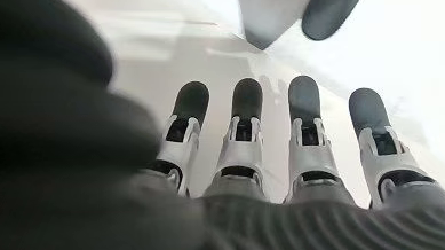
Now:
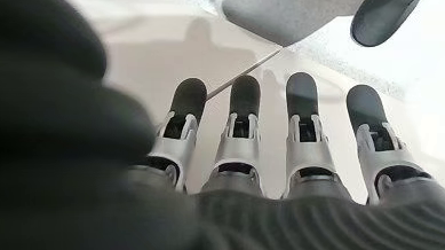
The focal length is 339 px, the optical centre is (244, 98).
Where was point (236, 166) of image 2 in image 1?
on the gripper
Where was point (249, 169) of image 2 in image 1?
on the gripper
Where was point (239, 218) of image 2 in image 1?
on the gripper
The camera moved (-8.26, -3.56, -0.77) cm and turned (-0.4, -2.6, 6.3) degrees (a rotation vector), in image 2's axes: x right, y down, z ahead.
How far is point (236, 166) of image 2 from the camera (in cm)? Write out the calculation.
In image 1: it moves with the camera, so can't triangulate
Depth ≈ 9.2 cm
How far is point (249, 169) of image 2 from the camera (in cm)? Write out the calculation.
In image 1: it moves with the camera, so can't triangulate
Depth ≈ 9.2 cm
